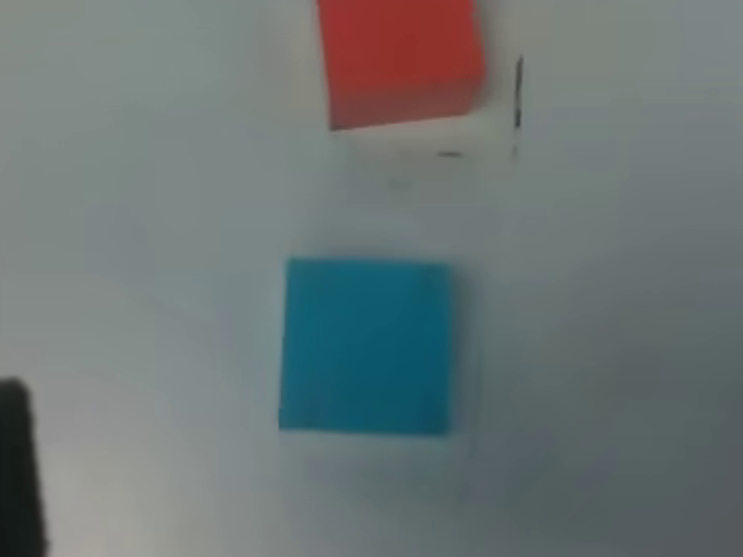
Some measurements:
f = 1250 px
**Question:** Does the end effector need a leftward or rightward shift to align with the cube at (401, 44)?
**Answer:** right

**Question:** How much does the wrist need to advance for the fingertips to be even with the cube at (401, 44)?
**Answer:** about 7.8 inches

